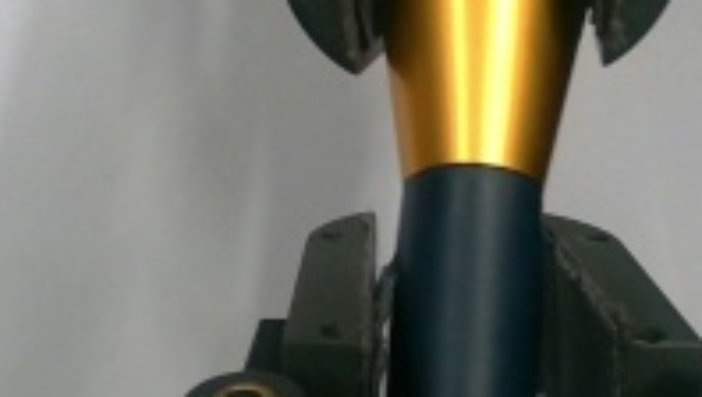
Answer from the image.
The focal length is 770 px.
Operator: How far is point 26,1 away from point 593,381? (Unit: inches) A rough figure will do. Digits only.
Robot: 7
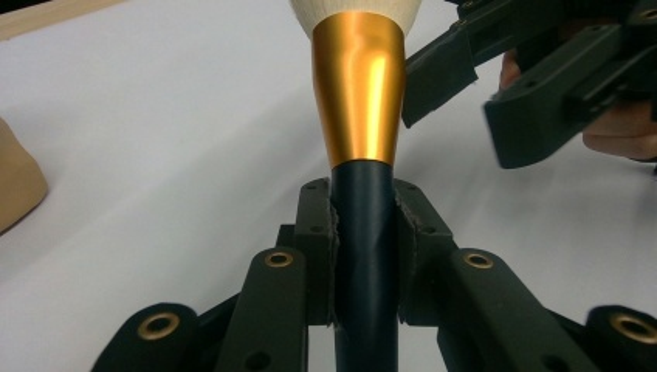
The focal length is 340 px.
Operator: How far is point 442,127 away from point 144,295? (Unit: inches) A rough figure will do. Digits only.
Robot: 9
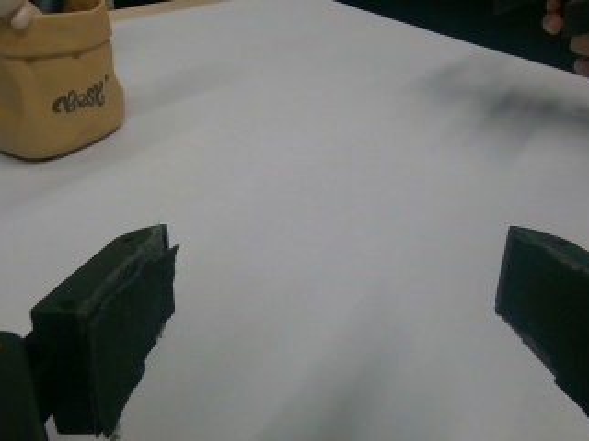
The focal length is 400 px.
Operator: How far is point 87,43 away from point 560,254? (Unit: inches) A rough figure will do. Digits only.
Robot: 10
